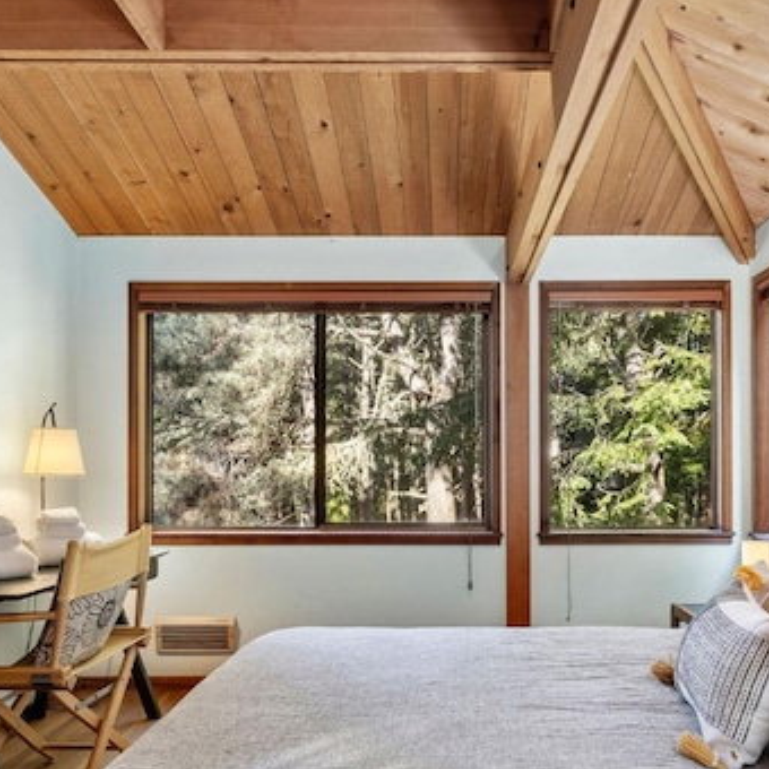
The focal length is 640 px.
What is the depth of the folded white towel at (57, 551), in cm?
261.1
